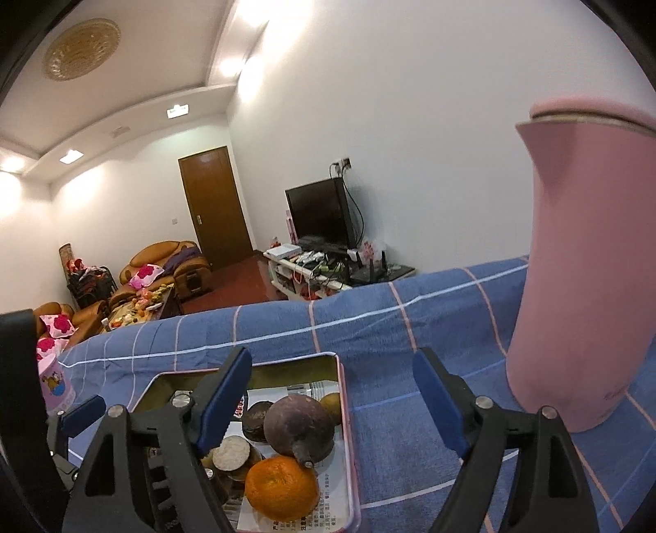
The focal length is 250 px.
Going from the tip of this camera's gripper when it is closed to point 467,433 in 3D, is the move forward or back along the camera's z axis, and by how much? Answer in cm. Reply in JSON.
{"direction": "back", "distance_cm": 6.8}

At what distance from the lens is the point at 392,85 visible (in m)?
0.930

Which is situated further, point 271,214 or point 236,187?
point 236,187

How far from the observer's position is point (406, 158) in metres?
1.087

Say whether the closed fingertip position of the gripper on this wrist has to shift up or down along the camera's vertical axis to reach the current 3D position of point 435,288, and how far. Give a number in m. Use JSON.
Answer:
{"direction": "up", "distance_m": 0.031}

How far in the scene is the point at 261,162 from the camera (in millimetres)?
2712

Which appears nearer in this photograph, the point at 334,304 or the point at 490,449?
the point at 490,449

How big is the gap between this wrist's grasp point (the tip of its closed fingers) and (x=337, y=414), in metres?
0.076

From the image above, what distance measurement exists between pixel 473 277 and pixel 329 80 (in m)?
1.656

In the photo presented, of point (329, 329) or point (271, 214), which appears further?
point (271, 214)

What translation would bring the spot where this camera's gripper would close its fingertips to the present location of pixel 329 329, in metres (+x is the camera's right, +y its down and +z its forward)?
(-0.003, 0.010, 0.115)

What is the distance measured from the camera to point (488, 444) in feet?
0.168

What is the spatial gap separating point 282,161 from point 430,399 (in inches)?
99.79

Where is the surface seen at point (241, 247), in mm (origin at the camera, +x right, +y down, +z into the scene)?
(-1565, -604, 4211)

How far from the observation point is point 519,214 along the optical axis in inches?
28.27

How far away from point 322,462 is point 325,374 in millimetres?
85

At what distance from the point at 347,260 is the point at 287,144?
1379 mm

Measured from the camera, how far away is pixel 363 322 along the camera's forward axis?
9.47 inches

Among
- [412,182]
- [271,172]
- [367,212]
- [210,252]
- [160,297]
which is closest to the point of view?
[412,182]

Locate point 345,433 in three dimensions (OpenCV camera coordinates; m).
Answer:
(0.008, 0.086, 0.125)

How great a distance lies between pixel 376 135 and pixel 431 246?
65.8cm

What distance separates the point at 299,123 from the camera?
1.744 m

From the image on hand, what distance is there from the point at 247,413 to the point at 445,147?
1.125 metres

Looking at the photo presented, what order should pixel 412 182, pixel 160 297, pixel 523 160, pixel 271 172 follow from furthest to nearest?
pixel 271 172 → pixel 160 297 → pixel 412 182 → pixel 523 160

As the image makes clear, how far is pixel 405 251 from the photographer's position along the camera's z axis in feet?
4.417

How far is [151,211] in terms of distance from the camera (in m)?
3.217

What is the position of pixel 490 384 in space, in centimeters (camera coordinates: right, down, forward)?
(14.0, 9.0, 17.5)
